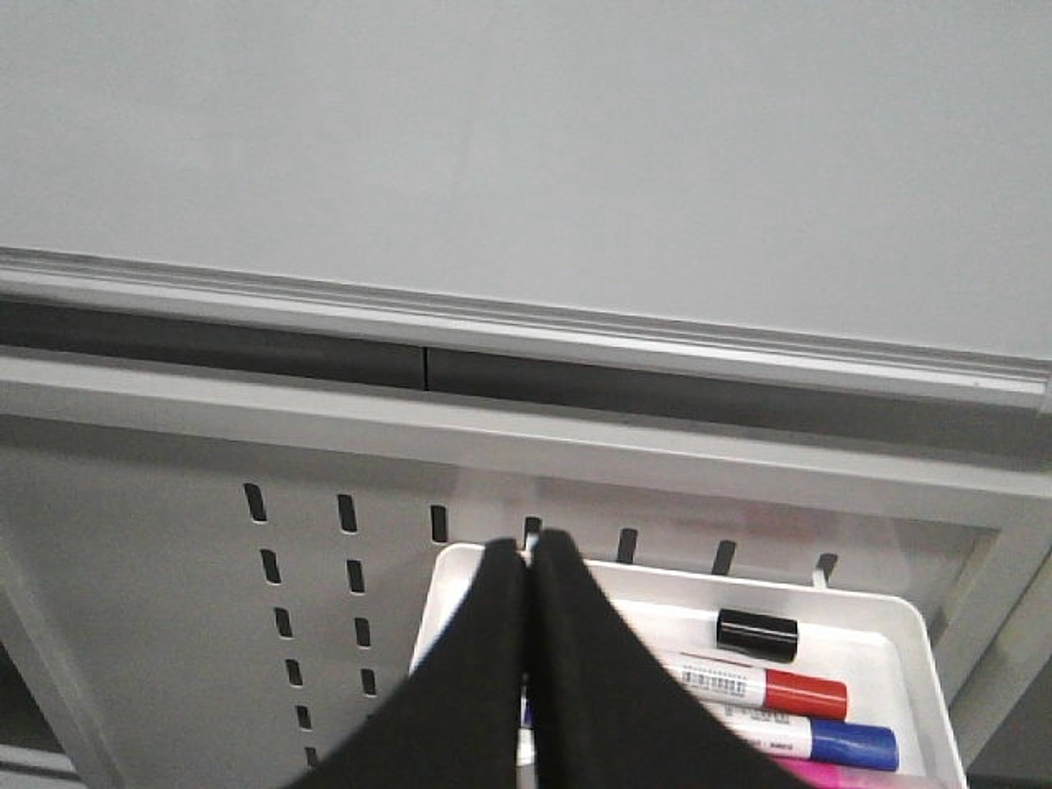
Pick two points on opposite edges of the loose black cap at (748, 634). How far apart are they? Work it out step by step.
Physical span: about 3.4 cm
Opposite edges: (715, 629), (798, 643)
Span in the image = sqrt((798 - 715)^2 + (643 - 629)^2) = 84 px
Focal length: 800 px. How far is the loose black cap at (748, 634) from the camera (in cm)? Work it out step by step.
Distance from the camera = focal length * physical span / span in the image = 800 * 3.4 / 84 = 32.4 cm
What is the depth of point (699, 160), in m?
0.23
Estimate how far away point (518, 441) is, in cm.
30.6
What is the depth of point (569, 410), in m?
0.30
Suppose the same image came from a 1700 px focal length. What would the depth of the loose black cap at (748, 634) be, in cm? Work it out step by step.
Distance from the camera = focal length * physical span / span in the image = 1700 * 3.4 / 84 = 68.8 cm
